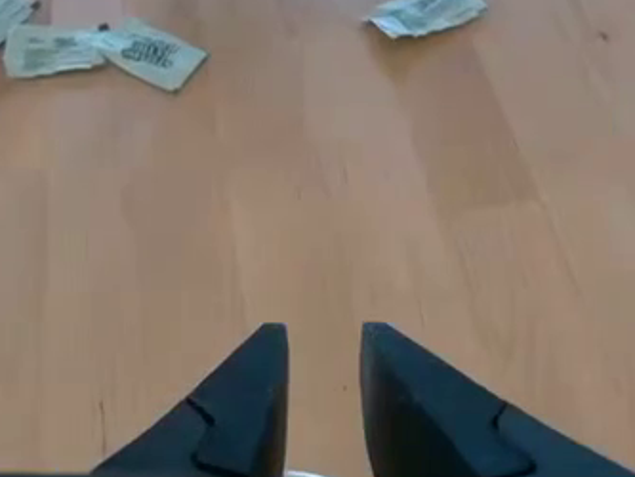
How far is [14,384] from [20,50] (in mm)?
209

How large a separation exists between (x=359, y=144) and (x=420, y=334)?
0.343 ft

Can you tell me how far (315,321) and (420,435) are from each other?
0.668 feet

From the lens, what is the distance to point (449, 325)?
27.3cm

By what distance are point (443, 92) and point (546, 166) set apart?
6.5 centimetres

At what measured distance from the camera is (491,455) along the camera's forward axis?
0.209ft

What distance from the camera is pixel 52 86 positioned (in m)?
0.349

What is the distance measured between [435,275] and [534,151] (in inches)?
3.32

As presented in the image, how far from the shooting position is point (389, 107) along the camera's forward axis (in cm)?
33.0

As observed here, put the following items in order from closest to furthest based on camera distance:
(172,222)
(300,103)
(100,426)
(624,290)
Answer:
(100,426) → (624,290) → (172,222) → (300,103)

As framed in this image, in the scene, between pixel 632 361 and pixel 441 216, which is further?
pixel 441 216

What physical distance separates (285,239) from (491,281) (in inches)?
3.72

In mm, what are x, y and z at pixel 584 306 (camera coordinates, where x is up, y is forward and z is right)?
(-29, 275, 112)

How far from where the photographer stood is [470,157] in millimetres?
314

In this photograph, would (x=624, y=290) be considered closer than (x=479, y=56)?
Yes

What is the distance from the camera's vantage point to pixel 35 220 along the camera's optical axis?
0.306m

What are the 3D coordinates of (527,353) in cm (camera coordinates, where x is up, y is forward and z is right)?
(-4.8, 26.6, 8.6)

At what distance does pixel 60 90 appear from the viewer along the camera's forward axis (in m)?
0.347

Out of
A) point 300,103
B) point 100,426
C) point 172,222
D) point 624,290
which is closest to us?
point 100,426

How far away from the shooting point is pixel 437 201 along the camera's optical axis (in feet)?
0.992

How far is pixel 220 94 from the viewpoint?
1.115 feet

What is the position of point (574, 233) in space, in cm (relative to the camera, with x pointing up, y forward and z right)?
(0.2, 29.2, 11.5)

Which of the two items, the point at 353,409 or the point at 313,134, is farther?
the point at 313,134
